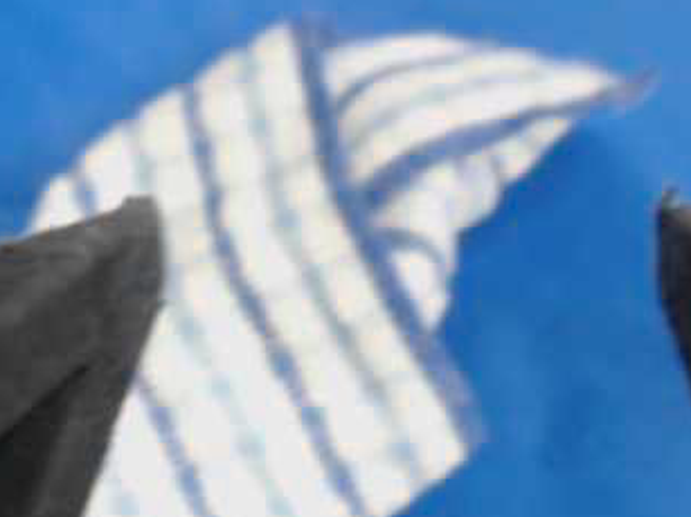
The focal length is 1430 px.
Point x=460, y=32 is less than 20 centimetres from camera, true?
No.

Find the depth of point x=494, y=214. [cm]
33.3

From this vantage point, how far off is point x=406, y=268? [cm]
26.6

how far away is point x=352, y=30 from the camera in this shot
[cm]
35.6

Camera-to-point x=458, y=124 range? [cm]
28.2

